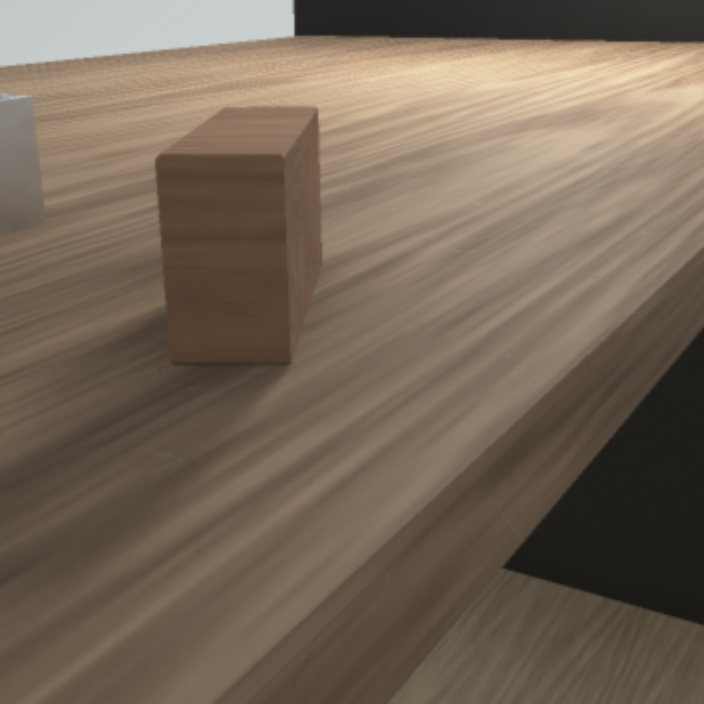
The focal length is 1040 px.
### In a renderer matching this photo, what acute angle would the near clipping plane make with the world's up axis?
20 deg.

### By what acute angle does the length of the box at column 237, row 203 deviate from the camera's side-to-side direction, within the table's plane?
87 deg.

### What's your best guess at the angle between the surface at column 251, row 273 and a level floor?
90 deg.

